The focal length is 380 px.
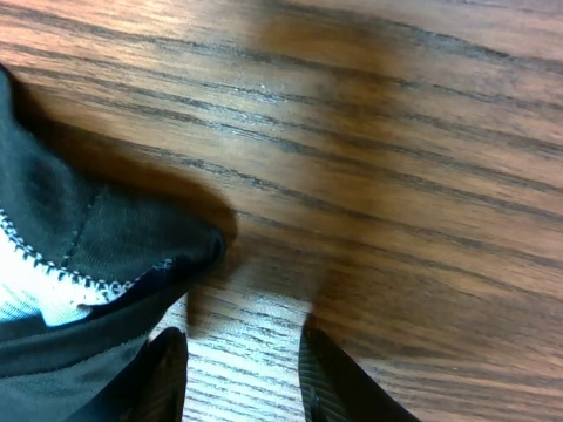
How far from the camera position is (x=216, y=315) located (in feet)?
0.32

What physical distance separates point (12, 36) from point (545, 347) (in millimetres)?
137

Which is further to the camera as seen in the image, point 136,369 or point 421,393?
point 421,393

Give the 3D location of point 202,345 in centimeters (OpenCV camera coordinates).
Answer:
(-2.1, 3.6, 10.1)

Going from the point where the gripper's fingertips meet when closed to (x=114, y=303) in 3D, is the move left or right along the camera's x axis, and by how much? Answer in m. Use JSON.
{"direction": "left", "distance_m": 0.030}

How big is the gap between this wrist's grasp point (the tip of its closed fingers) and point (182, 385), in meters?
0.02

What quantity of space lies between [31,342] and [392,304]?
3.77 inches

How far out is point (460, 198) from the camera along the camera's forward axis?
3.21 inches

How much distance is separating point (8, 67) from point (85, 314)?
60 millimetres

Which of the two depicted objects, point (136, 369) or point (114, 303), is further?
point (114, 303)

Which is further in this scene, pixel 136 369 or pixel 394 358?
pixel 394 358

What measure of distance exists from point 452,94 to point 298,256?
0.148 ft

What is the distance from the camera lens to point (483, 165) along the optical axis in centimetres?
7.9

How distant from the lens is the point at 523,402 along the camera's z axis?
9.9 cm

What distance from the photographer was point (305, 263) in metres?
0.09

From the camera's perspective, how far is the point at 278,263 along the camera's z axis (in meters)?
0.09

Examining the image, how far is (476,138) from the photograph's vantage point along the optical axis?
77mm

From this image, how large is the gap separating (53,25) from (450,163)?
0.283 feet

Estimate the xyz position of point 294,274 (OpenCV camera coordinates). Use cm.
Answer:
(0.3, 1.5, 9.1)

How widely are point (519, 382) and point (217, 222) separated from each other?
8.1 centimetres

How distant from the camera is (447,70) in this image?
0.240ft

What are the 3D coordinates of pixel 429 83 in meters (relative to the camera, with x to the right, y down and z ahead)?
(0.028, -0.024, 0.074)

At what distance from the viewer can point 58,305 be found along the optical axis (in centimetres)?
8.8

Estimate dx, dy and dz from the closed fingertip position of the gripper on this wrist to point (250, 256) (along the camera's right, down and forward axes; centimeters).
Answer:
(0.3, -2.4, -0.4)
